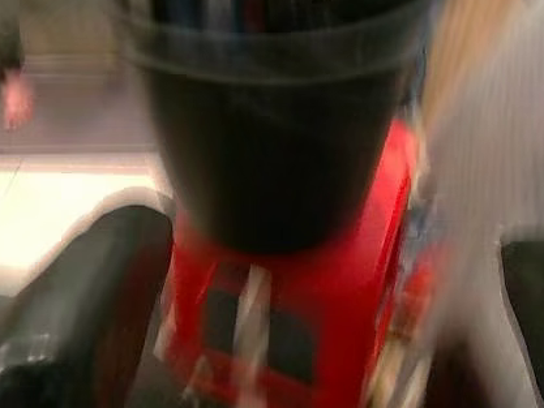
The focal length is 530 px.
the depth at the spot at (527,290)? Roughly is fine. 0.09 meters.
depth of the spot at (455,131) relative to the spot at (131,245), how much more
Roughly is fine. 0.33 meters.
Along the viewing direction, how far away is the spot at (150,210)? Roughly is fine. 0.10 meters.
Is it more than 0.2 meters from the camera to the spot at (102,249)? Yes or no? No.
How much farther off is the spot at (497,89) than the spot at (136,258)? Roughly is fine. 0.27 meters.
